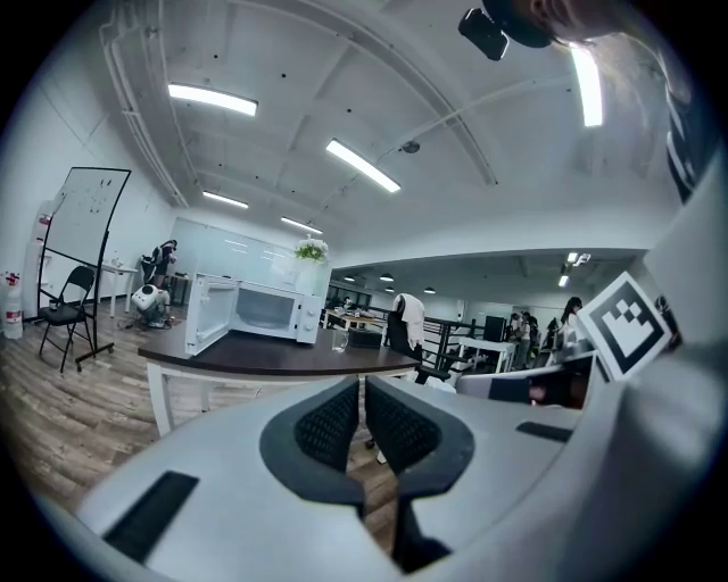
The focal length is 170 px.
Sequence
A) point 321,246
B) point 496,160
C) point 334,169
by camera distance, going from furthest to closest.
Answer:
point 334,169, point 496,160, point 321,246

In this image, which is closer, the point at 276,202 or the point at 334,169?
the point at 334,169

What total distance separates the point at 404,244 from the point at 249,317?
352.9cm

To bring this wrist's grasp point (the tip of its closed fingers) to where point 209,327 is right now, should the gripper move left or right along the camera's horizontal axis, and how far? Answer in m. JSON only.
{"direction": "left", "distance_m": 0.553}

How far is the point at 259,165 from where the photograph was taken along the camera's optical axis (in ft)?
10.415

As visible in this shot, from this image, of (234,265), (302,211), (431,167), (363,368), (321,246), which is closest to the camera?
(363,368)

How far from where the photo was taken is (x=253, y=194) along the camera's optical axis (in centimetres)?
417.0

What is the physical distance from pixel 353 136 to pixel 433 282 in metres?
4.437

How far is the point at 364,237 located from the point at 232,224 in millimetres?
4011

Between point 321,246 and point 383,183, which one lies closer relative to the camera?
point 321,246

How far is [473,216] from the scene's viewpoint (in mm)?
2533

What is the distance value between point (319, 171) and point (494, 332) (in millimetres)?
4978

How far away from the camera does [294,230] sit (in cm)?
535.2

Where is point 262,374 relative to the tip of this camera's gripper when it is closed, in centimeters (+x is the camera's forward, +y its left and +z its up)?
(36.1, 32.6, -21.5)

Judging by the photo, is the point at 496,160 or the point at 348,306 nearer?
the point at 496,160

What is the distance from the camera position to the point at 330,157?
291.8 centimetres

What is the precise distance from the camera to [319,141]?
2.530 metres

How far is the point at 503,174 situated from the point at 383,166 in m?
2.128

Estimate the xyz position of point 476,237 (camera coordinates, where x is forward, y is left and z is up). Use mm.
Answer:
(2478, -1885, 889)

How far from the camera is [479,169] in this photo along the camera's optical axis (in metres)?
2.130

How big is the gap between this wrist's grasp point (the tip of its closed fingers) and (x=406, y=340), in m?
1.288

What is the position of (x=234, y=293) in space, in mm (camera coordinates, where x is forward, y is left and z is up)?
(698, 596, -16)

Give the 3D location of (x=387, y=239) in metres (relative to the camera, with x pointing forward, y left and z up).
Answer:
(4.210, -0.633, 1.296)

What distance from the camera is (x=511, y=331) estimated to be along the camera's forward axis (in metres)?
3.372

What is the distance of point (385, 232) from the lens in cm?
430.0

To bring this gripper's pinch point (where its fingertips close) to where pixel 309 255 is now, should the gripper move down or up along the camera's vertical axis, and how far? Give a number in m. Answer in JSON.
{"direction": "up", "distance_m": 0.250}

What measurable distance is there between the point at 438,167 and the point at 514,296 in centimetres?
380.2
